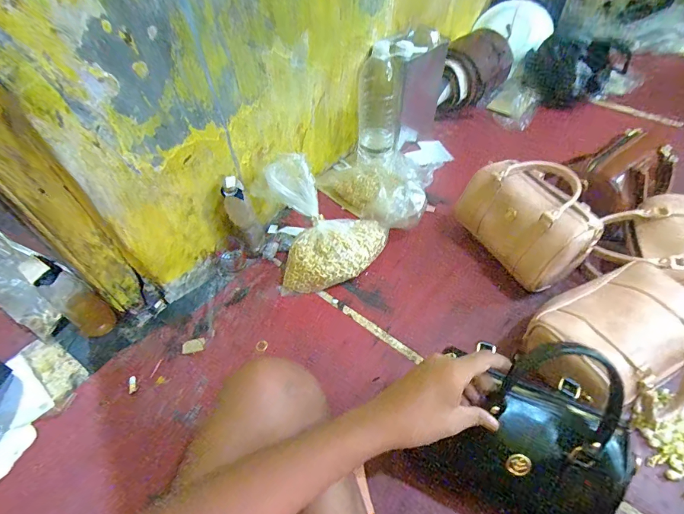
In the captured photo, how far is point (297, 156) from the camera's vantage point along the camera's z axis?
2.241 feet

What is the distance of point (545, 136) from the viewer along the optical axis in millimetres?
1028

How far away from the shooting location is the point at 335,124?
0.87 meters

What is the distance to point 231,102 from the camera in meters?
0.60

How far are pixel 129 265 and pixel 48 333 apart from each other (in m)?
0.23

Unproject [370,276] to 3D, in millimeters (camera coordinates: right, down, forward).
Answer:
(57, 38, 731)

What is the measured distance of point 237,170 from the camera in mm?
673

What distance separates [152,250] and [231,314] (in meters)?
0.18

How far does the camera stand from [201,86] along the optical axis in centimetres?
54.5

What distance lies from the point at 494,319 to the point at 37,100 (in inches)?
27.80

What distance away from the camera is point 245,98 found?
2.012 ft

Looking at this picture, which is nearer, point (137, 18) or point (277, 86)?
point (137, 18)

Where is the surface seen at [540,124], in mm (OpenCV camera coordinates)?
(569, -380, 1053)

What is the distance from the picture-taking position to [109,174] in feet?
1.61

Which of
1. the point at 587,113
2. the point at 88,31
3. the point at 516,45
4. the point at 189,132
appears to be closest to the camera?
the point at 88,31

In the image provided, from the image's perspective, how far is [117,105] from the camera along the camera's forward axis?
45.7cm

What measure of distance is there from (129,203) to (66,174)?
88 mm

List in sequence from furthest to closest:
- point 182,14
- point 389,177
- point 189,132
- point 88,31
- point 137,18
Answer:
point 389,177 → point 189,132 → point 182,14 → point 137,18 → point 88,31

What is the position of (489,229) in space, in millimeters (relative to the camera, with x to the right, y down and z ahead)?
(276, -51, 687)

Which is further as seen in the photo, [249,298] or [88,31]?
[249,298]

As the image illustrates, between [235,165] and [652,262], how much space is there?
0.72m

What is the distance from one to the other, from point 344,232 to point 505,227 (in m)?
0.29
